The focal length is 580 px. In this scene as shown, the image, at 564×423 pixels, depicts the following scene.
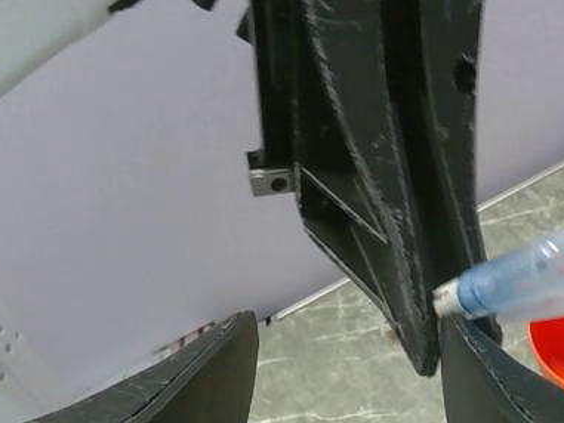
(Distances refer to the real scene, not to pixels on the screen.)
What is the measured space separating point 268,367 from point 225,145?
0.839 ft

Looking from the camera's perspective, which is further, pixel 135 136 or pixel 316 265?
pixel 316 265

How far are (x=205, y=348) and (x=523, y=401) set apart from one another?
6.2 cm

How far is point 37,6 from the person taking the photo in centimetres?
24.3

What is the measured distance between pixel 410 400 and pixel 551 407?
48.3 cm

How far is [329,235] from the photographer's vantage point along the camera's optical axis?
8.02 inches

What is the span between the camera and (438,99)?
0.16 m

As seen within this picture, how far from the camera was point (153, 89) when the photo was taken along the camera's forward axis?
613 millimetres

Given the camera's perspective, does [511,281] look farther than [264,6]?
No

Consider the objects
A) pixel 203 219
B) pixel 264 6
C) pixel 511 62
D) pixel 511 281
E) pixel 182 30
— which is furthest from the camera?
pixel 203 219

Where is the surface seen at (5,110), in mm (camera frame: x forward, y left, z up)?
(614, 265, 97)

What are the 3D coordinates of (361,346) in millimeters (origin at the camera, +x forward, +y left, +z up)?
(614, -86, -146)

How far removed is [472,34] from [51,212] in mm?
600

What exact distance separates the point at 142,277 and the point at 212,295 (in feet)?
0.29

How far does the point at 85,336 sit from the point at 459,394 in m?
0.73

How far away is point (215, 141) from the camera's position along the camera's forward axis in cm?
64.7

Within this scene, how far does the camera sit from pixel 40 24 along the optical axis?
0.811 ft

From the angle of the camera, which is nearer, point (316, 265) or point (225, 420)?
point (225, 420)

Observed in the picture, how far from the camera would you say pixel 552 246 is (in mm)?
95

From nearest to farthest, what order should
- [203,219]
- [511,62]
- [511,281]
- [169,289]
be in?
1. [511,281]
2. [511,62]
3. [203,219]
4. [169,289]

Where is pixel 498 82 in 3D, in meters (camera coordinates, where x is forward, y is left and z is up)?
(0.638, -0.242, 0.146)

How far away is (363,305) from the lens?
65.8 cm

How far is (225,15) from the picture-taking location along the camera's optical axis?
58.1 cm
